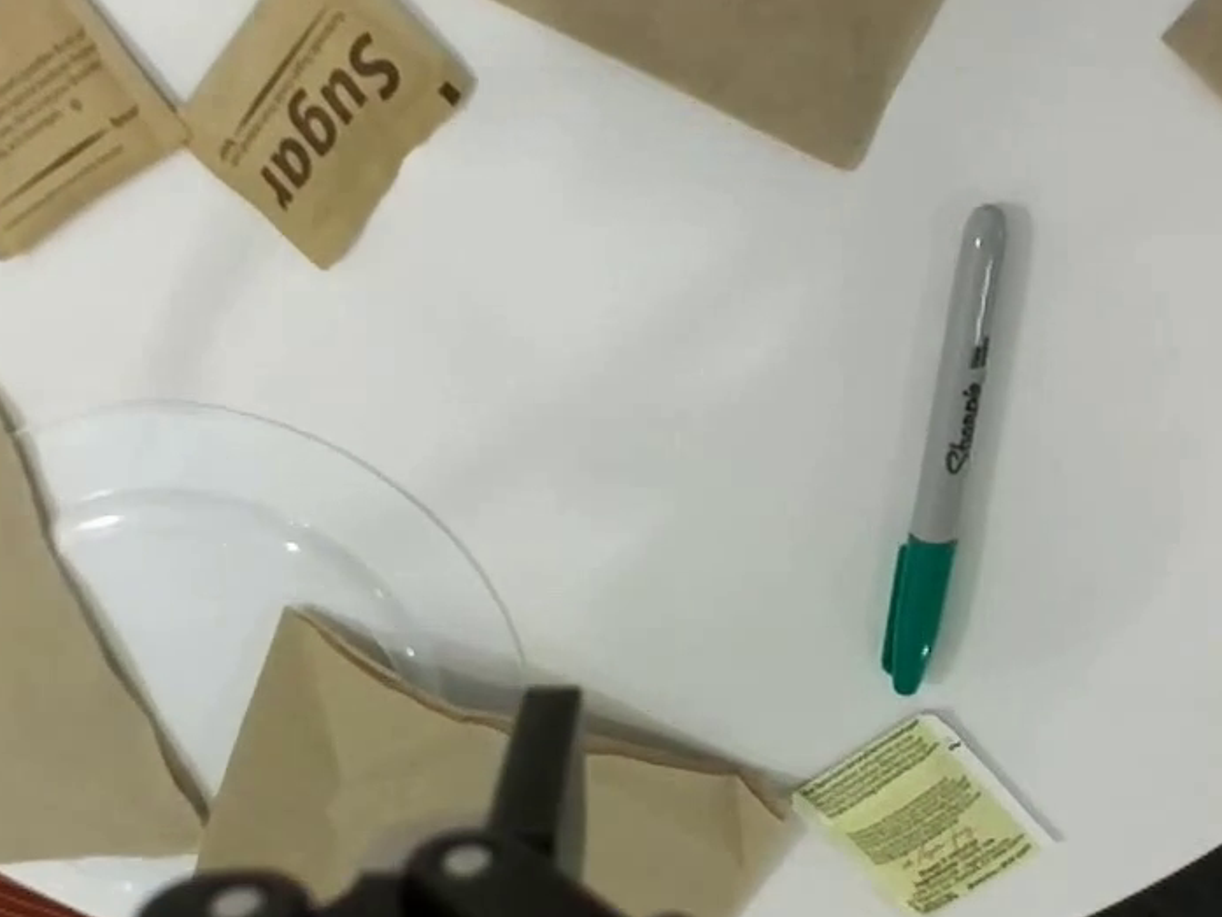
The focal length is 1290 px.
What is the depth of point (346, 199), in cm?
31.2
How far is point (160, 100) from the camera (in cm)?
30.3
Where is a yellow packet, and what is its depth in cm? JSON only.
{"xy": [924, 817], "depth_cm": 39.4}
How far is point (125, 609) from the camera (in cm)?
36.7
